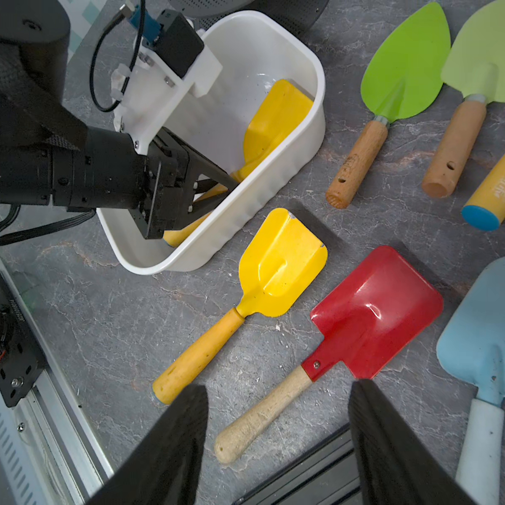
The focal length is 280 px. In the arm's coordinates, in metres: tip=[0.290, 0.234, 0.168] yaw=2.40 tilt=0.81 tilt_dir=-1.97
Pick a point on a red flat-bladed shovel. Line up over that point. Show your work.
Red flat-bladed shovel: pixel (374, 309)
Spot straight below the gripper: (341, 362)
Offset right in the picture ≈ 0.029 m
Offset up in the picture ≈ 0.039 m
Picture right, in the arm's axes = (cos(yaw), sin(yaw)) = (cos(2.40), sin(2.40)) = (-0.737, 0.675)
Picture up, in the arm's axes = (-sin(yaw), cos(yaw)) = (-0.675, -0.737)
Move = offset right × picture right + offset up × picture up = 0.029 × (-0.737, 0.675) + 0.039 × (-0.675, -0.737) = (-0.048, -0.009) m
New position = tip + move = (0.290, 0.234) + (-0.048, -0.009) = (0.242, 0.225) m
Length of the move = √((-0.048)² + (-0.009)²) = 0.049 m
Lined up already (within 0.02 m)? 0.049 ≥ 0.02, so no
